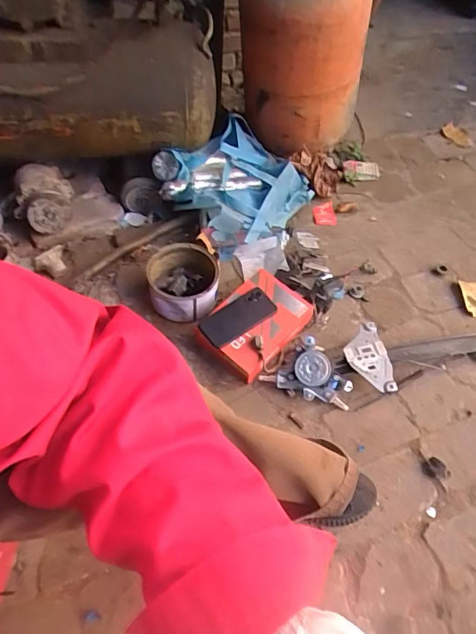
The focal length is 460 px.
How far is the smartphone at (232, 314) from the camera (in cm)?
96.9
